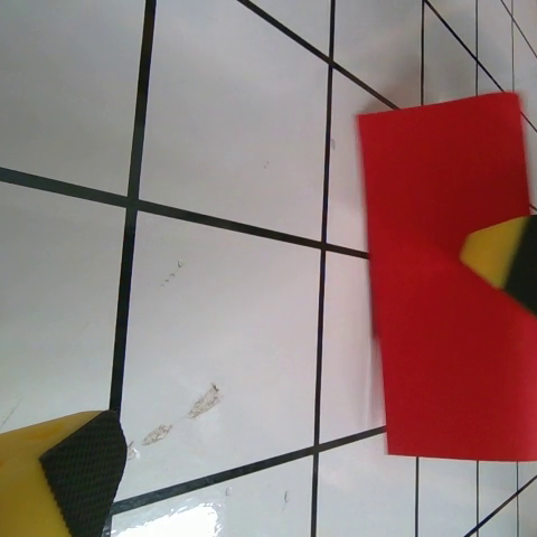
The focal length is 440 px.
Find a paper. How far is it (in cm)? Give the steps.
Pixel: (451, 348)
Opposite edges: (434, 104), (471, 459)
Span in pixels = √((471 - 434)² + (459 - 104)²) = 357 px
True span ≈ 19.6 cm
Depth = focal length × true span / span in pixels = 440 × 19.6 / 357 = 24.2 cm
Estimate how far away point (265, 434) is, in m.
0.19
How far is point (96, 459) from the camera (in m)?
0.09
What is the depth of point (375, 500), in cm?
25.0
